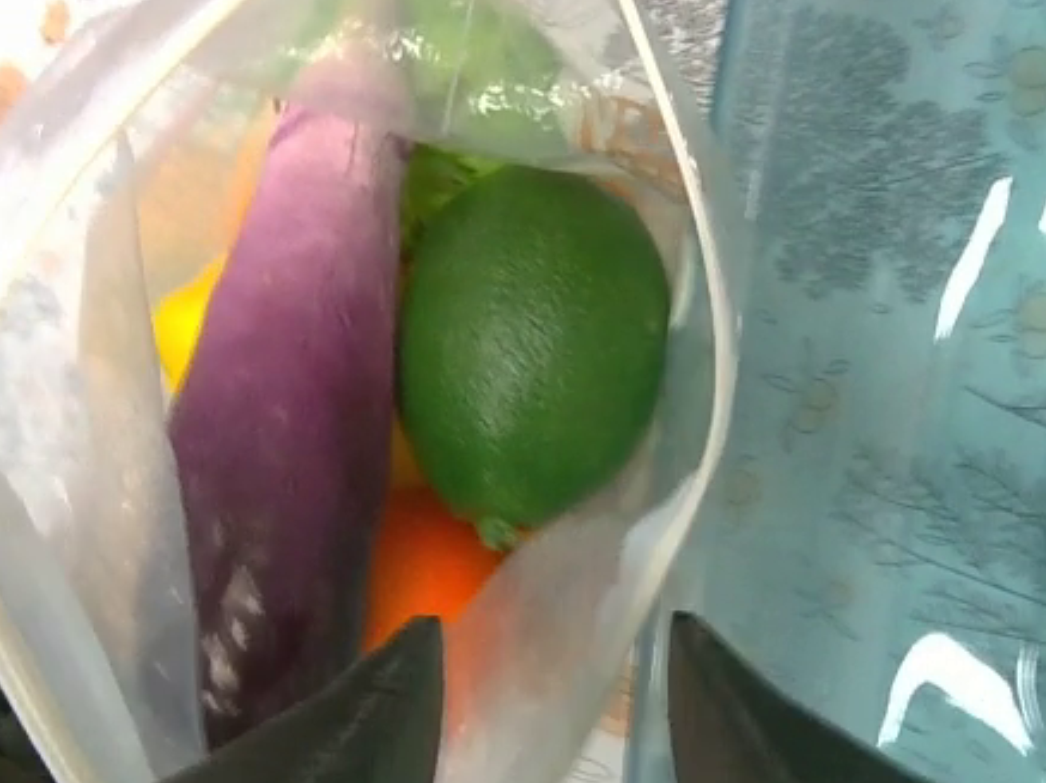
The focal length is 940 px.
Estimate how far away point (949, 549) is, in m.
0.256
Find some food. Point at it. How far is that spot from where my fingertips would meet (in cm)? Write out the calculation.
Where the fingertips would meet: pixel (554, 639), depth ≈ 14.9 cm
Food: pixel (532, 334), depth ≈ 18.5 cm
Forward = object depth - fingertip depth = 18.5 - 14.9 = 3.6 cm
Right of the fingertips ≈ -0.5 cm
Down from the fingertips ≈ -5.5 cm
Distance = sqrt(forward^2 + right^2 + down^2) = sqrt(3.6^2 + (-0.5)^2 + (-5.5)^2) = 6.6 cm
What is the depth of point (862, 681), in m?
0.272
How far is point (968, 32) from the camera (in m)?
0.237
